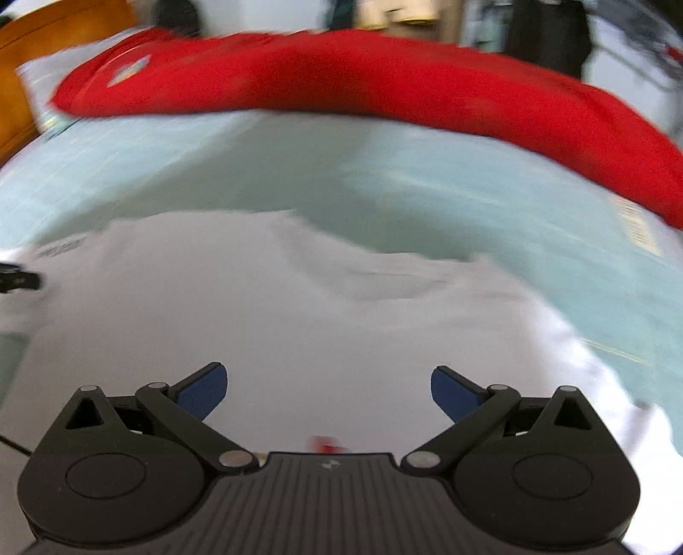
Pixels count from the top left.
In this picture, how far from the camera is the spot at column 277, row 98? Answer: 43.7 cm
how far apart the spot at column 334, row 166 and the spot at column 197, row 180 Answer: 16.2 cm
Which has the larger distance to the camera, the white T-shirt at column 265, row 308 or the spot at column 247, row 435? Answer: The white T-shirt at column 265, row 308
